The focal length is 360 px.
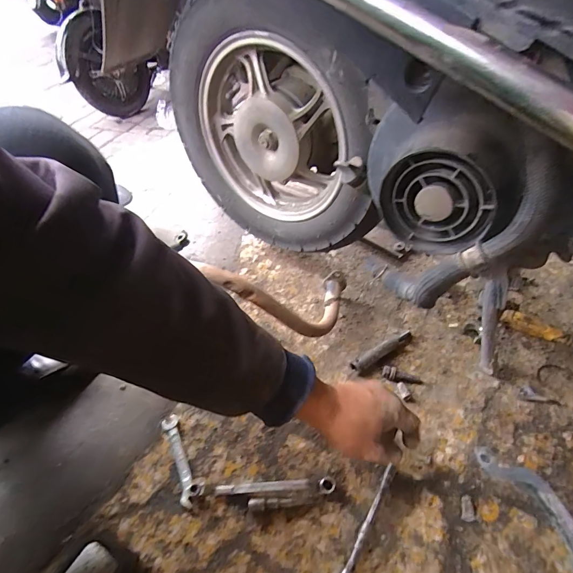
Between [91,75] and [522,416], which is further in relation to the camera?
[91,75]

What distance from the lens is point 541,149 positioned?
227 mm

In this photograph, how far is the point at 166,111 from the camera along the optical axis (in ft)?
5.33

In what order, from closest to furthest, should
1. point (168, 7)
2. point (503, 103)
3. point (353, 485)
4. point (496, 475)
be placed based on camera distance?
1. point (503, 103)
2. point (496, 475)
3. point (353, 485)
4. point (168, 7)

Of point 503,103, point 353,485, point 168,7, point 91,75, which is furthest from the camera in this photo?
point 91,75

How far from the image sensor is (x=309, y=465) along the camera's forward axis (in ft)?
1.43

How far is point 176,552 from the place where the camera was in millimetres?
376

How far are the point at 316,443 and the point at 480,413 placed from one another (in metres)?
0.23

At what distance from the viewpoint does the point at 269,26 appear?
0.44 metres

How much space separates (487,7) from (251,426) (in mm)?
457

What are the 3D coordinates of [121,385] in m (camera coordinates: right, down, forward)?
(-0.237, 0.144, 0.515)

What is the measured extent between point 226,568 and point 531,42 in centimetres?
48.3

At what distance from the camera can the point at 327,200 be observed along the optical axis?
564mm

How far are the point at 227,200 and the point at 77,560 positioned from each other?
1.809 ft

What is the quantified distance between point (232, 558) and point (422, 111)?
44.7 cm

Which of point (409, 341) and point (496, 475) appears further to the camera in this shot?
point (409, 341)

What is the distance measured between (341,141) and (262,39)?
16.1 centimetres

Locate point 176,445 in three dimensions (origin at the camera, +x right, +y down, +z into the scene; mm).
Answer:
(-140, 203, 453)

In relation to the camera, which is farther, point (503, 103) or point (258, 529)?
point (258, 529)

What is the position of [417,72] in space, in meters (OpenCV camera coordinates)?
(0.076, -0.123, 0.211)

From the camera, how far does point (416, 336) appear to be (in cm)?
57.0

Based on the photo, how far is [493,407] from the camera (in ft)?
1.58

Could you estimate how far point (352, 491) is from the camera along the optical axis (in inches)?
16.19
